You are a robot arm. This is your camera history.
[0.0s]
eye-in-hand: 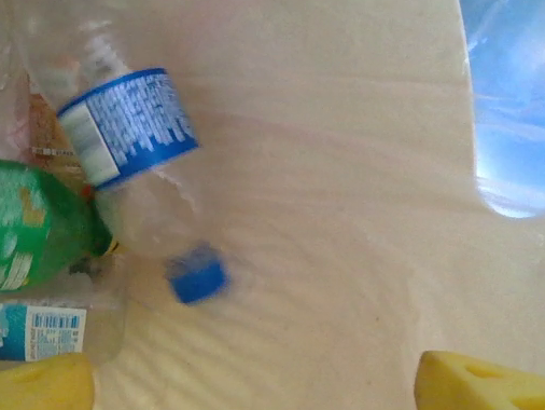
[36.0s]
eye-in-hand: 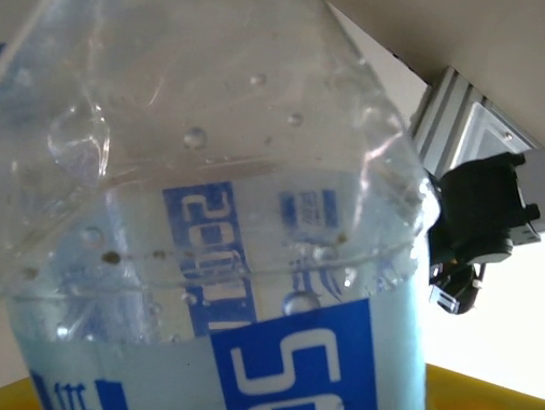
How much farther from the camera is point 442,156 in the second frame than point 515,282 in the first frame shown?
44.2 centimeters

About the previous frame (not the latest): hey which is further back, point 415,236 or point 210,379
point 210,379

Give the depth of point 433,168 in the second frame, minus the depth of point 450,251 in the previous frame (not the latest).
41.1 centimeters

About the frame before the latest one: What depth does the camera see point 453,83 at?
14.7 centimeters

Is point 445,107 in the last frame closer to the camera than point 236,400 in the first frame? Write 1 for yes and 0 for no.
0

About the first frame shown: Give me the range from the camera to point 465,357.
8.8 centimeters

